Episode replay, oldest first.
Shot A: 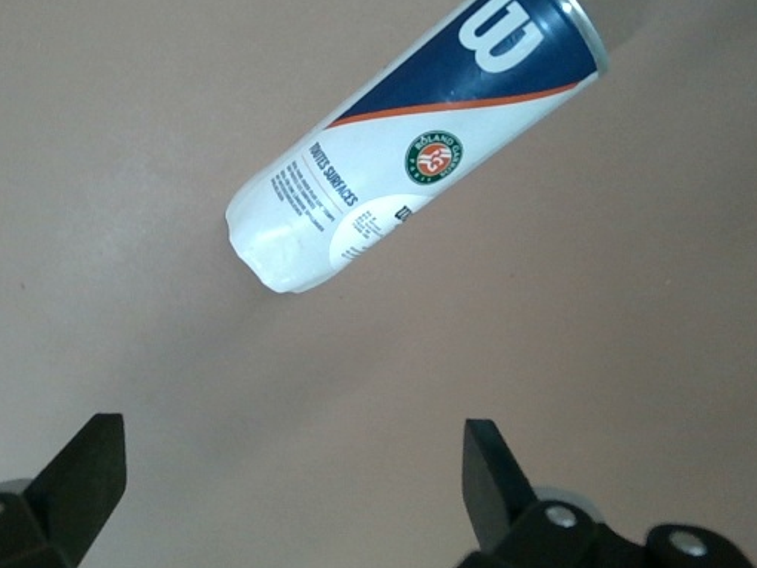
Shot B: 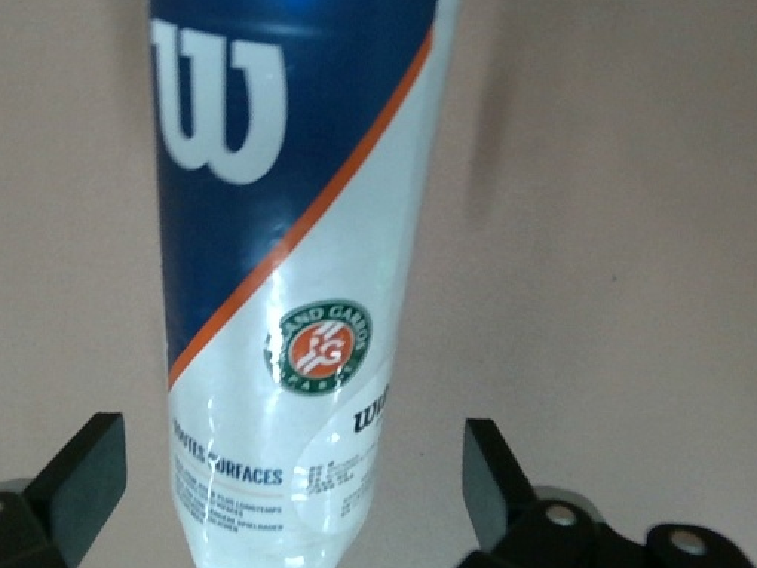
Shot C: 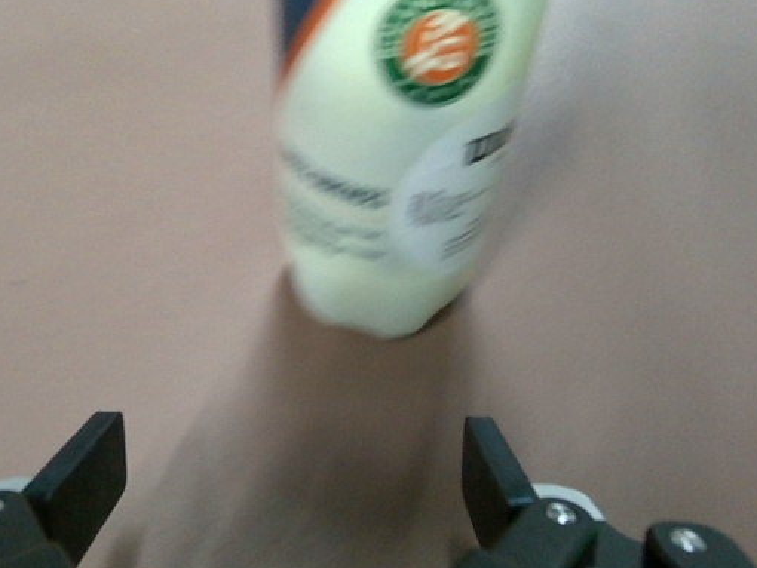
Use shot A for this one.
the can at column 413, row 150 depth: 0.285 m.
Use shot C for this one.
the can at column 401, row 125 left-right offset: 0.027 m to the right.
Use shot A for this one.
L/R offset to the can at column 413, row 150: 0.051 m to the right.
